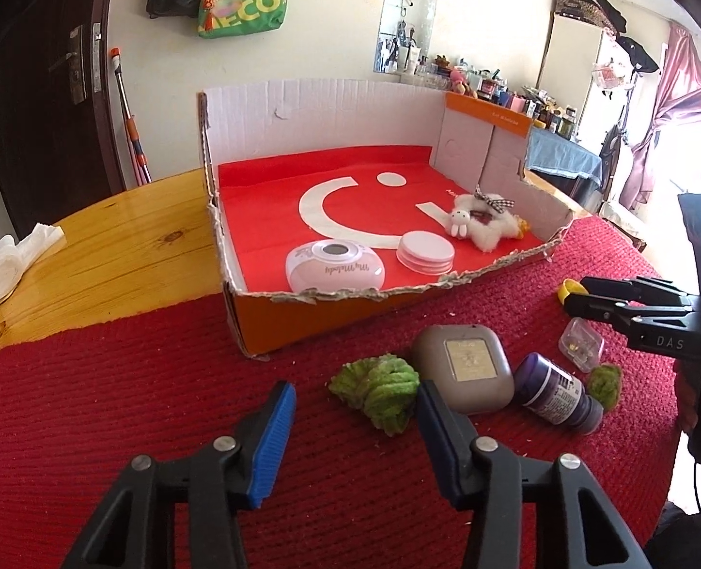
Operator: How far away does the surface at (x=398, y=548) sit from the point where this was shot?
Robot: 8.0cm
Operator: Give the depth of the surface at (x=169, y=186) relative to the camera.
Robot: 29.7cm
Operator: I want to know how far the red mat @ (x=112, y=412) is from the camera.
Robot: 10.4cm
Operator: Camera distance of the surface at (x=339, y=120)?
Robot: 27.9cm
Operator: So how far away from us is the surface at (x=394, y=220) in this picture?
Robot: 24.6cm
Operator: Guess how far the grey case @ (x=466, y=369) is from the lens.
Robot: 12.5cm
